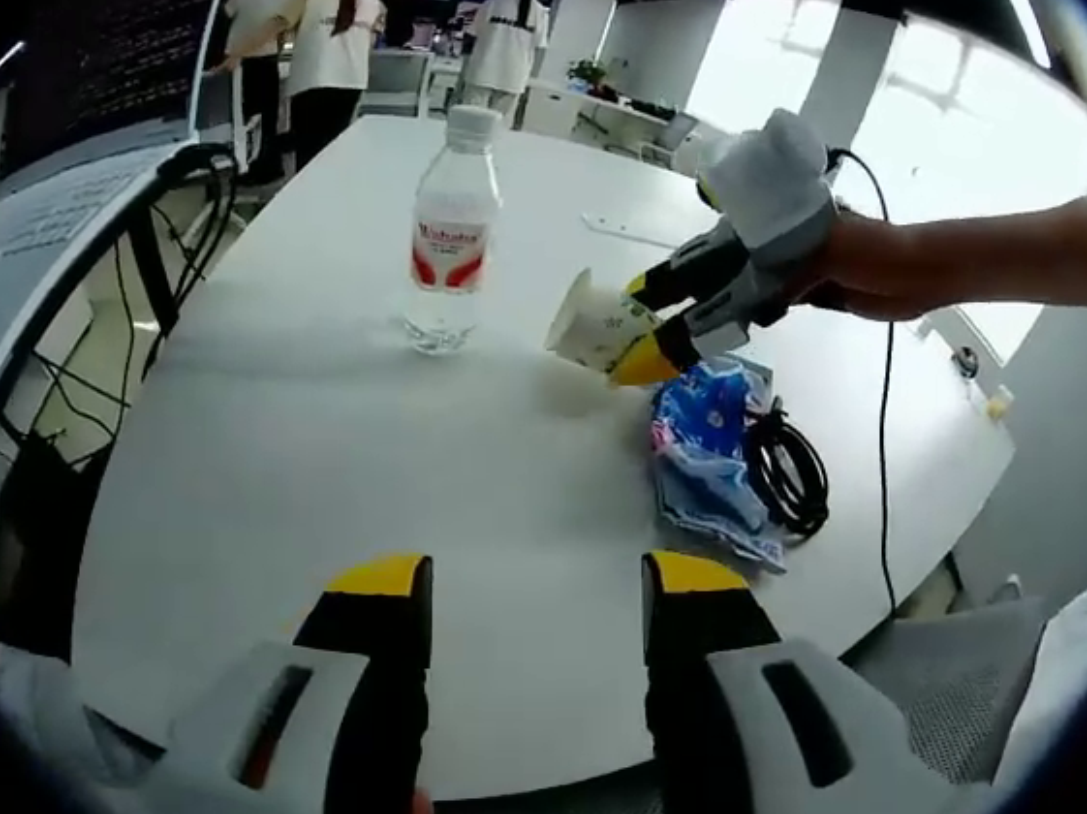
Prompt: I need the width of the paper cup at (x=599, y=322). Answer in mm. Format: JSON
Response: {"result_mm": 54}

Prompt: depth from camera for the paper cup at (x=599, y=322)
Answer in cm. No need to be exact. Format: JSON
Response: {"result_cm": 26}

